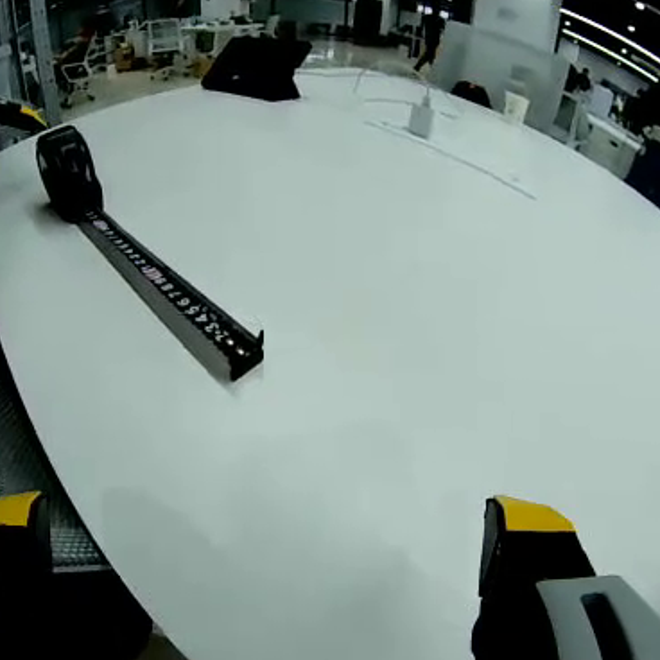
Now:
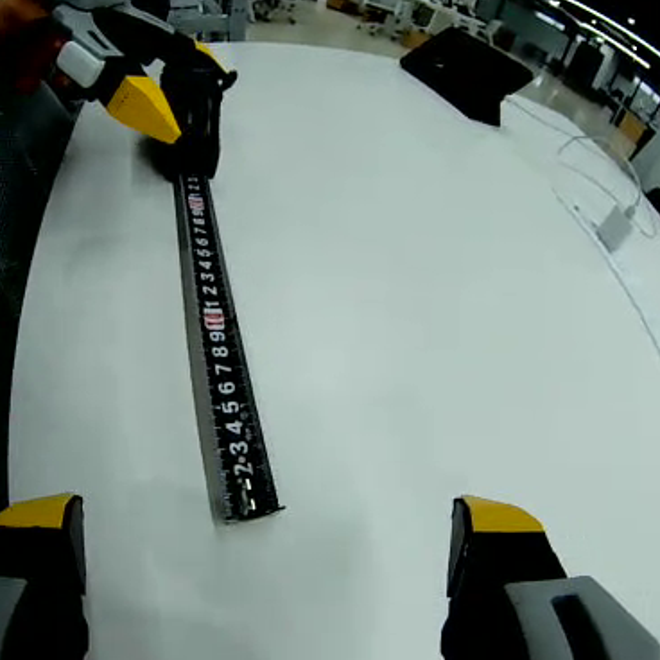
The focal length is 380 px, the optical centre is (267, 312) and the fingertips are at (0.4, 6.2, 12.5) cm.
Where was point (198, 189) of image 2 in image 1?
[97, 217]
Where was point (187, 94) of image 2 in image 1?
[61, 148]
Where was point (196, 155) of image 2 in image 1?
[85, 195]
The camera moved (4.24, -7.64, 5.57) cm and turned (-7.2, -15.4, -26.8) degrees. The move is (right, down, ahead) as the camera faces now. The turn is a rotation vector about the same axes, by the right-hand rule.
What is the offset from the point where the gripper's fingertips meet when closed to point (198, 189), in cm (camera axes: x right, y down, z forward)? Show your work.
Same point in image 1: (97, 217)
Lens distortion: too large to triangulate
Estimated depth ~ 25.8 cm
Right of the camera ~ -4.9 cm
Down from the camera ~ -8.8 cm
From the fingertips = (right, down, depth) - fingertips = (-4.9, -8.8, 25.8) - (0.4, 6.2, 12.5) = (-5.3, -15.0, 13.3) cm
Between the fingers? no
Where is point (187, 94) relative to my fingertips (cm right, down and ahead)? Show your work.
Same point in image 1: (61, 148)
Lens distortion: too large to triangulate
Estimated depth ~ 24.2 cm
Right of the camera ~ -5.9 cm
Down from the camera ~ -16.0 cm
From the fingertips = (right, down, depth) - fingertips = (-5.9, -16.0, 24.2) - (0.4, 6.2, 12.5) = (-6.3, -22.2, 11.7) cm
Between the fingers? no
